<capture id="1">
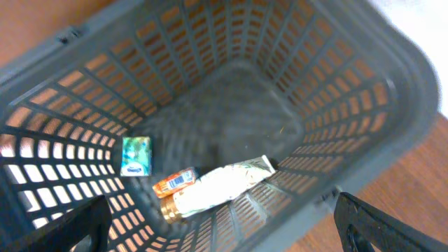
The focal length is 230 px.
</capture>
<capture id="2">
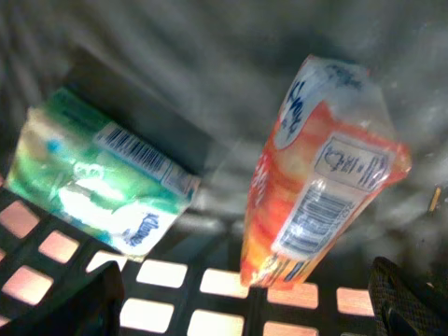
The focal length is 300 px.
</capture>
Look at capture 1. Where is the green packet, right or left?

left

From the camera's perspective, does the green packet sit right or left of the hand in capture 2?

left

